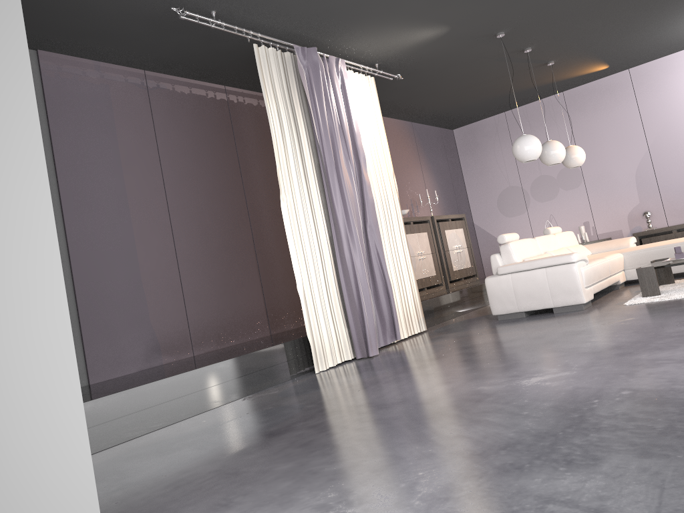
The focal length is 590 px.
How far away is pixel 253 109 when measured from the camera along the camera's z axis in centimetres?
665

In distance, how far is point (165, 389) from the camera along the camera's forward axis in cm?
388

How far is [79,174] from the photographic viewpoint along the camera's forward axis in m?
4.82

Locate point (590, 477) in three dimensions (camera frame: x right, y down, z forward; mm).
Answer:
(715, 721, 1706)

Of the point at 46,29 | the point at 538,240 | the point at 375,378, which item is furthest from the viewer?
the point at 538,240

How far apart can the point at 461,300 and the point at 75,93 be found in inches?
193

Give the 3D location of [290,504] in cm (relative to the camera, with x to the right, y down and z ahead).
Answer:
(-17, 92, 197)

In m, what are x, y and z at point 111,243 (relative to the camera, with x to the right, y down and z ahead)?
(-1.92, 0.13, 4.91)

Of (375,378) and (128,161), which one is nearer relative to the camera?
(375,378)

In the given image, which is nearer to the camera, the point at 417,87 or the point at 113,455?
the point at 113,455

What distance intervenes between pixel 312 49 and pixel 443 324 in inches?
130

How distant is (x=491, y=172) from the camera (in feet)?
33.9

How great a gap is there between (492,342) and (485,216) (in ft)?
19.9

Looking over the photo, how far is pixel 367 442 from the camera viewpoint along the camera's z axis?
252 cm

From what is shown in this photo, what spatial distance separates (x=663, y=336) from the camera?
3.51 metres

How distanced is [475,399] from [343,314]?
7.96ft

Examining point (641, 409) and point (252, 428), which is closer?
point (641, 409)

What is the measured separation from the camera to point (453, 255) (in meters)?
8.83

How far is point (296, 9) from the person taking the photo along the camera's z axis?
496 cm

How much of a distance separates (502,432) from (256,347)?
9.64ft

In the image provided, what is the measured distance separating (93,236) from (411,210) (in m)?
5.16

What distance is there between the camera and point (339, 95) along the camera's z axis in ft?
18.6

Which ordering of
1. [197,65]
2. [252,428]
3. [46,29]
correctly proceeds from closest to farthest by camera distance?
[252,428] < [46,29] < [197,65]
